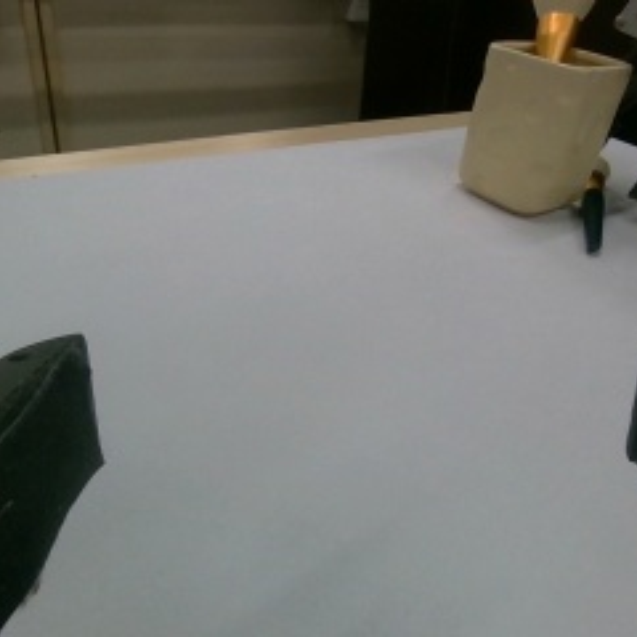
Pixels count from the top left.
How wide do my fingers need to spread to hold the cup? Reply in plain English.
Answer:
About 0.094 m.
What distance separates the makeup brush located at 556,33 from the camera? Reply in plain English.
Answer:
I'd estimate 0.423 m.
